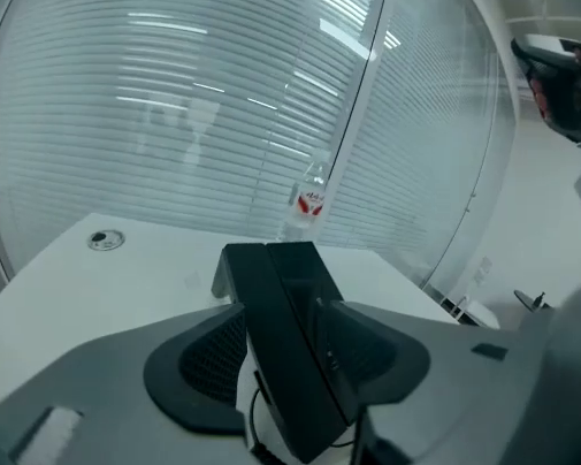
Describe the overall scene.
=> A white table stands in front of a glass partition with closed white blinds behind it. A clear bottle with a red and white label is near the far edge of the table, and a round disc-like fitting is set in the tabletop to the left. Dark and grey gripper parts fill the front of the view, with a white wall in the background on the right.
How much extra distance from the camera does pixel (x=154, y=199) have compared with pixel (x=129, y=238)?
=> About 0.067 metres
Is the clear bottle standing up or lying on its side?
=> Standing upright
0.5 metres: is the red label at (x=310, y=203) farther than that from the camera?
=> No
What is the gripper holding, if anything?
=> It doesn't appear to be holding anything
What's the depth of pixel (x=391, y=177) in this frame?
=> About 0.506 metres
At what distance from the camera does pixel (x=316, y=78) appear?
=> About 0.312 metres
